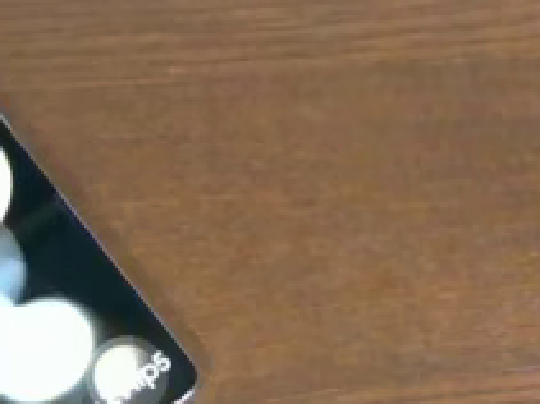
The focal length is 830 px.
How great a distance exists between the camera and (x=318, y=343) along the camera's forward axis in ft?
0.958

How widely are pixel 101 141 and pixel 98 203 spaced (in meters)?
0.027

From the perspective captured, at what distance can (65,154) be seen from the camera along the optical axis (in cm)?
31.9

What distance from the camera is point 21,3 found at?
1.143ft

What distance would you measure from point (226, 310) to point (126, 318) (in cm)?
3.6

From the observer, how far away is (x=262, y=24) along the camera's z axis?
350 mm

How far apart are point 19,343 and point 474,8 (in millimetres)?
226

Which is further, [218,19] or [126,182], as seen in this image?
[218,19]

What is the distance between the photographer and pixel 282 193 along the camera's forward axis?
0.317m

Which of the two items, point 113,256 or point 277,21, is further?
point 277,21

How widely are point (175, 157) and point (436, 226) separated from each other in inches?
3.97

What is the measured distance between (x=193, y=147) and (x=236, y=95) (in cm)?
2.8

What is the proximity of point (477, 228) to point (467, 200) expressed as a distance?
1.2cm

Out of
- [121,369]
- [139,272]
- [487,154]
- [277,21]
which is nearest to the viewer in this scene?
[121,369]

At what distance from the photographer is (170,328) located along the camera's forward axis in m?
0.291

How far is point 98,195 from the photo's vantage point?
312 mm

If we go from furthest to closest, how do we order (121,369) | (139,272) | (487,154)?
(487,154)
(139,272)
(121,369)

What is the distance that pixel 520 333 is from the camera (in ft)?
0.979

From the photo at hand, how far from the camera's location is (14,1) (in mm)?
349

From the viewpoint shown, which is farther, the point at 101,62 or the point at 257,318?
the point at 101,62

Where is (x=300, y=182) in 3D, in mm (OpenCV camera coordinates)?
(11, -7, 319)

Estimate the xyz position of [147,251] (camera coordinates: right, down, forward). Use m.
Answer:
(-0.046, 0.018, 0.303)

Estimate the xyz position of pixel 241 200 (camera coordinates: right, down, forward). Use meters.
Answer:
(-0.011, 0.000, 0.315)
